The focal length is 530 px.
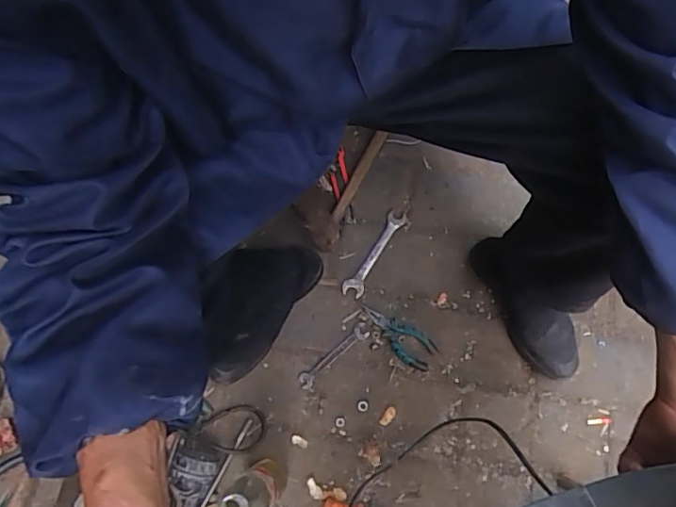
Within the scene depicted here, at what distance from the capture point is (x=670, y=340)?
420 mm

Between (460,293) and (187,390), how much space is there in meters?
0.653

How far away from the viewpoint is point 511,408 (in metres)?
0.877

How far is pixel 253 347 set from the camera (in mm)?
797

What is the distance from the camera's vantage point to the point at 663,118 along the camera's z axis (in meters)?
0.351

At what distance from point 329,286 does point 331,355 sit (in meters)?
0.121

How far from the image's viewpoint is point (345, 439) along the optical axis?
88.4 centimetres

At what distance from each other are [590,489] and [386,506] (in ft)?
1.597

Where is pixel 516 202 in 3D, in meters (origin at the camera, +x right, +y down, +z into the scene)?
(0.334, -0.096, 0.980)

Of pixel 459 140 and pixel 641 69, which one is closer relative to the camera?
pixel 641 69

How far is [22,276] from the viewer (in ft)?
1.241

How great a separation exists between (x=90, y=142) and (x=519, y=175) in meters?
0.427

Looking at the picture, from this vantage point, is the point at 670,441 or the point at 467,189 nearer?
the point at 670,441

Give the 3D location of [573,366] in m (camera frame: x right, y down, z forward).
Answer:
(0.387, 0.185, 0.852)

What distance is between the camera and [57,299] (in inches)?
14.49

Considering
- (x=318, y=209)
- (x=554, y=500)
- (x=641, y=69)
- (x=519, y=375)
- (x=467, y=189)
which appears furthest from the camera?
(x=467, y=189)

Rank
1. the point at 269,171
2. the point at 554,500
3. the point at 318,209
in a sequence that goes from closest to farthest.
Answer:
the point at 554,500 < the point at 269,171 < the point at 318,209

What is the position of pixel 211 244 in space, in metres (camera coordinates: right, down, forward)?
(-0.116, -0.008, 0.502)

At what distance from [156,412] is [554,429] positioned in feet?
2.385

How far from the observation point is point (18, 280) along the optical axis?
0.380 meters

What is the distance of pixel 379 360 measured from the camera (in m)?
0.914

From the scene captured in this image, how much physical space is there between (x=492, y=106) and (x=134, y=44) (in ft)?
1.163

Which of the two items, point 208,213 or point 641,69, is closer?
point 641,69
